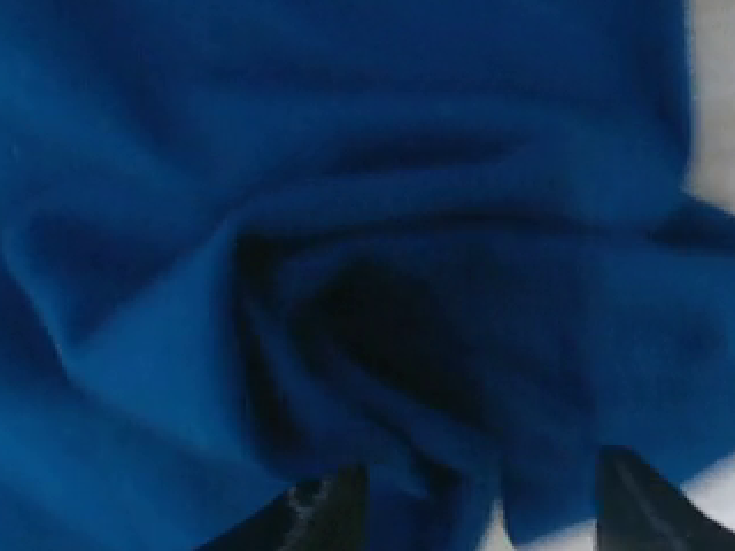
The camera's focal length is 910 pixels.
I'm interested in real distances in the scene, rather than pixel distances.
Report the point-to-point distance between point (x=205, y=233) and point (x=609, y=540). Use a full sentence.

The real-world distance between point (x=205, y=233) and point (x=609, y=540) is approximately 97 mm.

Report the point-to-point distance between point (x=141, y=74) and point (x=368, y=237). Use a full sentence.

The real-world distance between point (x=141, y=74) and point (x=368, y=237) is approximately 52 mm.

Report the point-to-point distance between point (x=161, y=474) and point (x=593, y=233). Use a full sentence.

The real-world distance between point (x=161, y=474) and point (x=593, y=233) is approximately 101 mm.

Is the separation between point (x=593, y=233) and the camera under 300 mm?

Yes

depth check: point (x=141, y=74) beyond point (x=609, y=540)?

Yes

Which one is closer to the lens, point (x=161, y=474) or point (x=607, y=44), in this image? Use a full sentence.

Of point (x=161, y=474) and point (x=607, y=44), the shallower in depth is point (x=607, y=44).

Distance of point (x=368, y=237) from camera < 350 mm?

Yes

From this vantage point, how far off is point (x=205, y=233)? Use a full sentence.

From where the picture was taken, point (x=205, y=233) is about 181 mm away.

